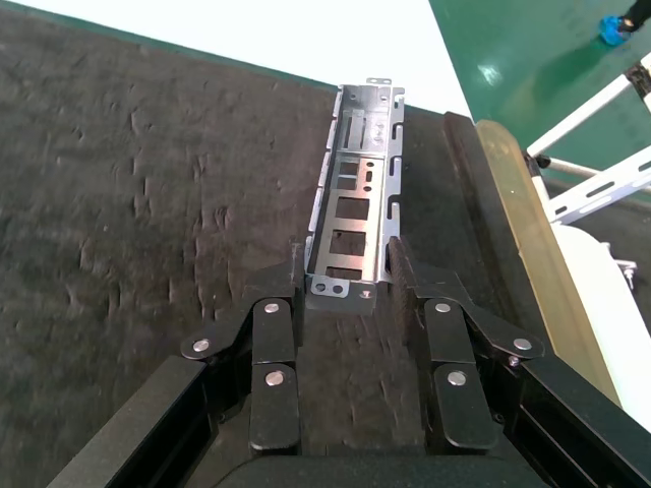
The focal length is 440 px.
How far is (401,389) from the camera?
0.664 ft

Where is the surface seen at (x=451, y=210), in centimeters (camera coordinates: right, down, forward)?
(7.7, -2.0, 27.1)

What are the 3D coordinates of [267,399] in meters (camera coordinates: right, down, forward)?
(-0.012, 0.031, 0.088)

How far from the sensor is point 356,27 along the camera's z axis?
1.767 feet

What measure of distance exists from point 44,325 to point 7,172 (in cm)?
6.2

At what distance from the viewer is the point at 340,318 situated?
0.21 metres

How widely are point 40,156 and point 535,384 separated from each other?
18.5 centimetres

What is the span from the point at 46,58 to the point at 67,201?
7.4 cm

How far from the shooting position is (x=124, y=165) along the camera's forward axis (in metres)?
0.19

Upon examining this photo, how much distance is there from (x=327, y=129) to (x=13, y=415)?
7.64 inches

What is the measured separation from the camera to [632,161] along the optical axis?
0.39 m

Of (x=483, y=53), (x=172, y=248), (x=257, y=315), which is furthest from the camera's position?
(x=483, y=53)

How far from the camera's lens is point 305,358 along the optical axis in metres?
0.19

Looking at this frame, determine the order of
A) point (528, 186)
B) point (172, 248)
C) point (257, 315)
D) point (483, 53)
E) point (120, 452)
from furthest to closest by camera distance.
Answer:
1. point (483, 53)
2. point (528, 186)
3. point (172, 248)
4. point (257, 315)
5. point (120, 452)

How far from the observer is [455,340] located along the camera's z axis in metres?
0.11

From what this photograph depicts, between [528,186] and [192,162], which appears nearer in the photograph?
[192,162]

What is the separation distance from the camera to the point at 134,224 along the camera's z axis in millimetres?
176

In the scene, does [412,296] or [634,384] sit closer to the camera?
[412,296]

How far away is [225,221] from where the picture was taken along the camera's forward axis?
7.75 inches

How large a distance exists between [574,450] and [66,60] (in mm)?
233

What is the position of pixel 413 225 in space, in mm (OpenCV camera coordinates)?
(50, -11, 252)

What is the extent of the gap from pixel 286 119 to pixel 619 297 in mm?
326

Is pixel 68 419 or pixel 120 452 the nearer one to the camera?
pixel 120 452
